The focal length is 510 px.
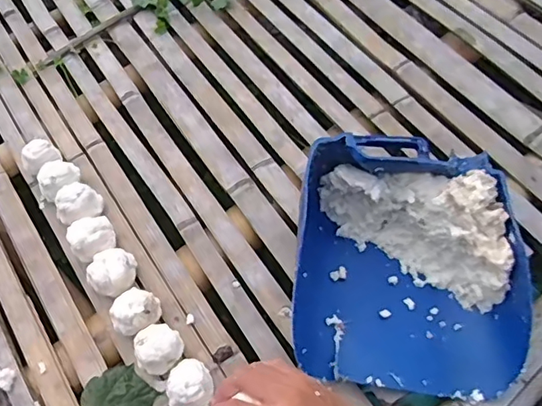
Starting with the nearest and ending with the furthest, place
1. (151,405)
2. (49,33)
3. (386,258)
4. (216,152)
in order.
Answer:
(151,405) → (386,258) → (216,152) → (49,33)

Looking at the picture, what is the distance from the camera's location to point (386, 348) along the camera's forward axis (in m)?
0.747

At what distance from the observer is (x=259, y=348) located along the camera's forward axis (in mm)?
762

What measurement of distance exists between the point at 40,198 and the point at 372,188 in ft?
1.864

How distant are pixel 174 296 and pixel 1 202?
379mm

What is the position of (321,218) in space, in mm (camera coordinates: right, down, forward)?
(78, 24, 832)

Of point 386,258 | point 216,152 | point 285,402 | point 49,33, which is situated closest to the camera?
point 285,402

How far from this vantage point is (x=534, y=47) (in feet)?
3.292

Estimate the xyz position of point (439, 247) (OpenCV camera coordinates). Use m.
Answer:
(0.240, 0.063, 0.777)

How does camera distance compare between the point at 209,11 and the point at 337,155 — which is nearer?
the point at 337,155

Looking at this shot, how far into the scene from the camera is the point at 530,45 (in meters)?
1.006

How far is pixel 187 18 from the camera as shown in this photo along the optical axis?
3.478ft

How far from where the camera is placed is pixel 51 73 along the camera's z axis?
1.001 meters

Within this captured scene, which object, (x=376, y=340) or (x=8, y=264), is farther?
(x=8, y=264)

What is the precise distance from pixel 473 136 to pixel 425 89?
12.3cm

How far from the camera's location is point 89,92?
0.985 m

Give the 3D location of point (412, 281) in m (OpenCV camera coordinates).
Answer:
(0.207, 0.116, 0.798)

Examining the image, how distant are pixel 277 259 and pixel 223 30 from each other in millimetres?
512

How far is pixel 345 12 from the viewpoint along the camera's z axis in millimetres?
1051

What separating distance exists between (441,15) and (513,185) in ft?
1.253

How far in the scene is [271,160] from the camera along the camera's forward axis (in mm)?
910

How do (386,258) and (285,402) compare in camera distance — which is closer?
(285,402)

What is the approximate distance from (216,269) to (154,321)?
0.424 ft
